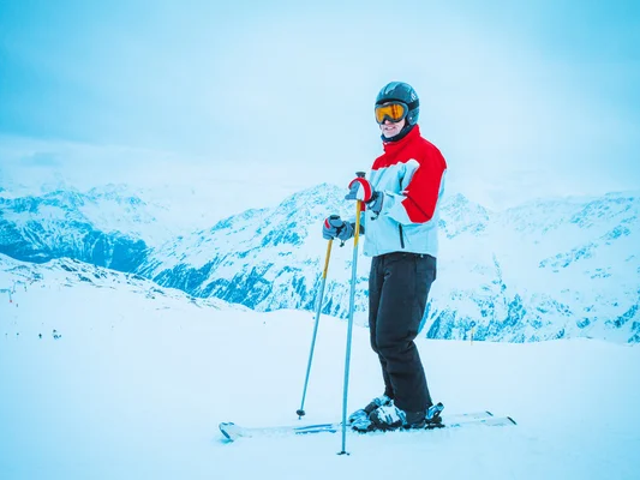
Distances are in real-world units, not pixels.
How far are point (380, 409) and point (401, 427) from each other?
0.99 ft

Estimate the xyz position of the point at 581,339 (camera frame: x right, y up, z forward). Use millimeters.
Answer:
(7947, -3005, 11686)

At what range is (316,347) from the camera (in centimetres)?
930

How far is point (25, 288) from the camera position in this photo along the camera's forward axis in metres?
35.2

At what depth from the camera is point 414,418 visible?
4.29 meters

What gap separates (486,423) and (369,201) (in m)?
2.97

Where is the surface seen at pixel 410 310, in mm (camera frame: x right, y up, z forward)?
(994, -773, 4244)

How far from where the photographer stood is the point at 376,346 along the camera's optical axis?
180 inches

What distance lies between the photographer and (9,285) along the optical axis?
40.6 metres

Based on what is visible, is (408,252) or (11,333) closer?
(408,252)

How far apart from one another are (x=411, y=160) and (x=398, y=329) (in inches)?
74.5

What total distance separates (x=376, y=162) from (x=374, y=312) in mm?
1942

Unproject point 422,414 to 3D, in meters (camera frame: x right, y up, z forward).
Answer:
(1.14, -1.95, 4.31)

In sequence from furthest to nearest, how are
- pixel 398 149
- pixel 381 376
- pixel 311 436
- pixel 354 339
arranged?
pixel 354 339 > pixel 381 376 > pixel 398 149 > pixel 311 436

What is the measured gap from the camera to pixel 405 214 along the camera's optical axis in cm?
399

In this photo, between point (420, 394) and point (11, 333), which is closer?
point (420, 394)

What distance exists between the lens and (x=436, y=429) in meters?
4.33

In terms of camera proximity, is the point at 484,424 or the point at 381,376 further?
the point at 381,376

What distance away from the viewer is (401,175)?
14.4ft

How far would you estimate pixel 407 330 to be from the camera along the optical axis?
13.9 feet

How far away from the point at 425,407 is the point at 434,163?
274 centimetres

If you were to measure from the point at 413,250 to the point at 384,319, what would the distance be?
84 cm

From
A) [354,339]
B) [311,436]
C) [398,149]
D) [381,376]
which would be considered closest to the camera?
[311,436]
